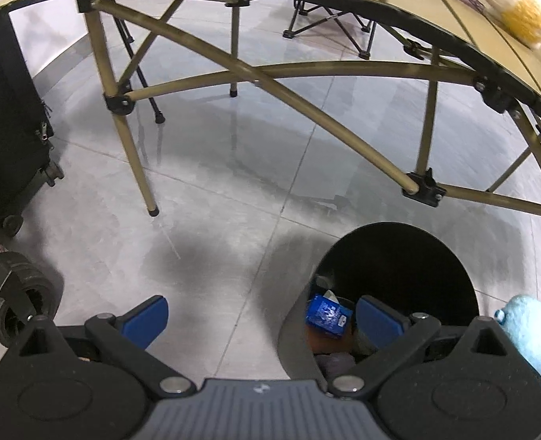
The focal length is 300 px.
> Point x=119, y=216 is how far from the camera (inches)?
roughly 22.9 inches
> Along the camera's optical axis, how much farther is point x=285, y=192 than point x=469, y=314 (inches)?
roughly 14.4 inches
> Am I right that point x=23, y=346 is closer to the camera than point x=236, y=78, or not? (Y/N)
Y
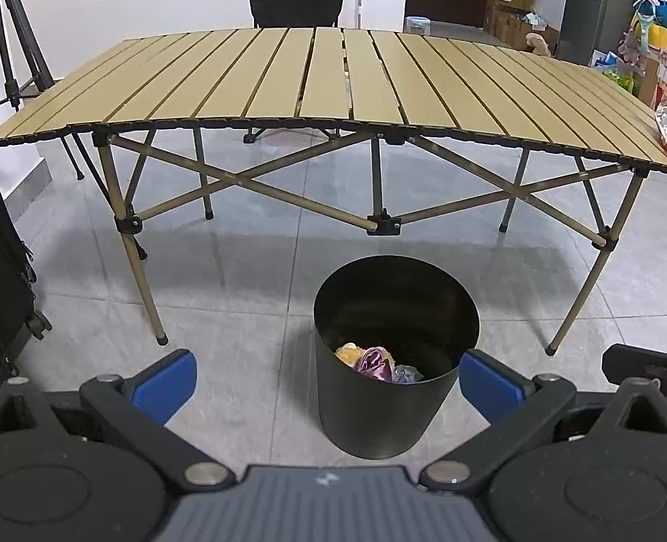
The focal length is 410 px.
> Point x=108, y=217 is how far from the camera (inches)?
roughly 42.7 inches
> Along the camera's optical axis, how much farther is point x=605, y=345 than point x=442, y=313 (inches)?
roughly 8.1 inches
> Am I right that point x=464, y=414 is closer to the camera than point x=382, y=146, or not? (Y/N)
Y
